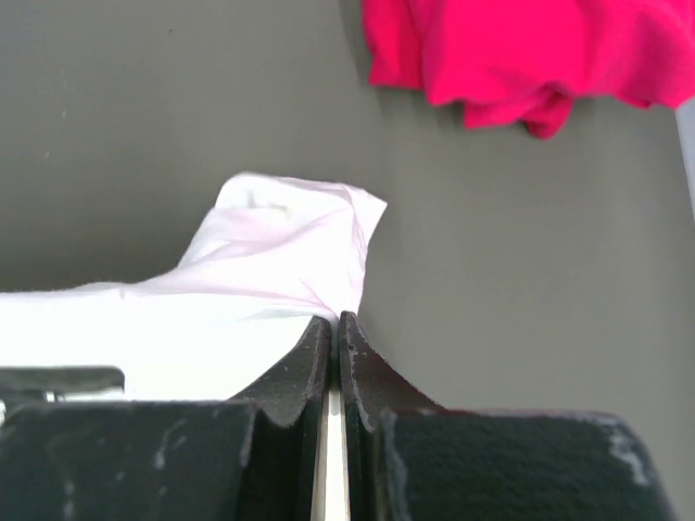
### How far does the point at (x=498, y=239) lie from the point of view of this shot? A rough figure will do. Tell me briefly.
Estimated at 309 mm.

### How far does the point at (x=285, y=165) lie from the point of view of this shot? A rough figure will do. Tell me briefly.
Estimated at 284 mm.

### How far does the point at (x=59, y=277) lie from the point of view of this shot? A rough figure will do. Tell me briefly.
Estimated at 252 mm.

### How far does the point at (x=489, y=408) lie from the point of view of this shot? A rough figure will do. Tell me briefly.
Estimated at 297 mm.

### How far does the point at (x=653, y=155) lie from the point of view of this shot? A rough figure will do. Tell me briefly.
Estimated at 343 mm.

